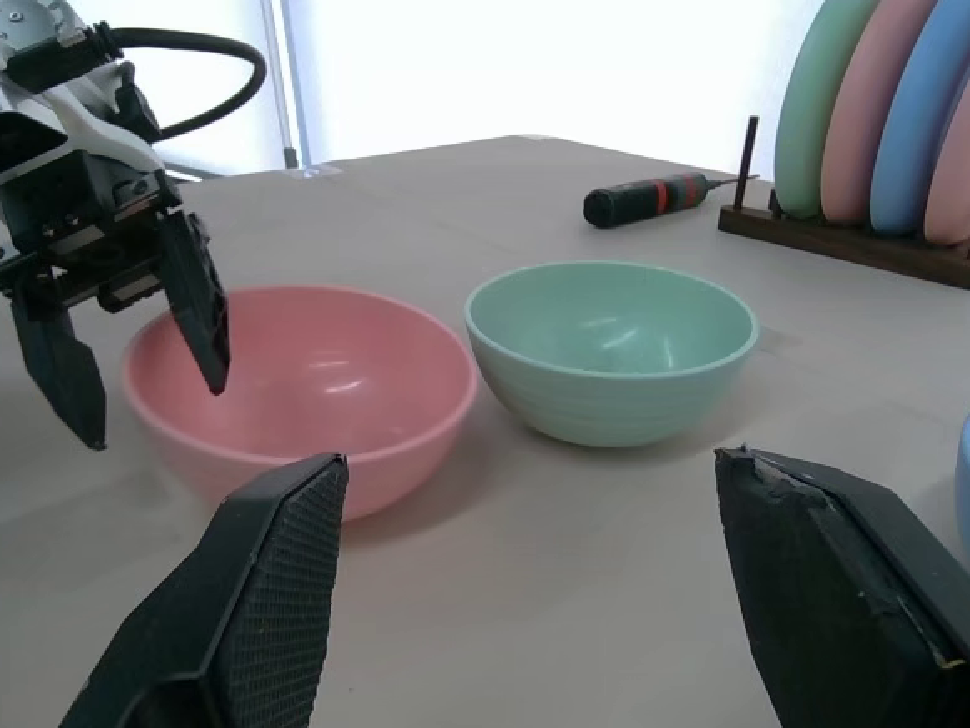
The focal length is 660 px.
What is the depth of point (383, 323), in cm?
31.6
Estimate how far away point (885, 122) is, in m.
0.46
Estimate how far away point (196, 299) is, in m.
0.26
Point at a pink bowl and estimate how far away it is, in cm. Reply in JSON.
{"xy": [354, 374], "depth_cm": 32.1}
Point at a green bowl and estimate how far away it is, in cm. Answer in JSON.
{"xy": [610, 354], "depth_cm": 35.8}
